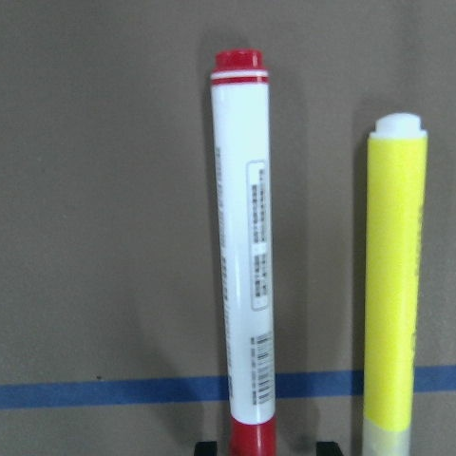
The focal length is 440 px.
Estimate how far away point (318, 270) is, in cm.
14.4
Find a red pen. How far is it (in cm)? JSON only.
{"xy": [249, 256], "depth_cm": 12.9}
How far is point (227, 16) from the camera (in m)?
0.124
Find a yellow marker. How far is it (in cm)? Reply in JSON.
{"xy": [394, 285], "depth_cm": 13.2}
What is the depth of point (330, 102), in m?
0.129
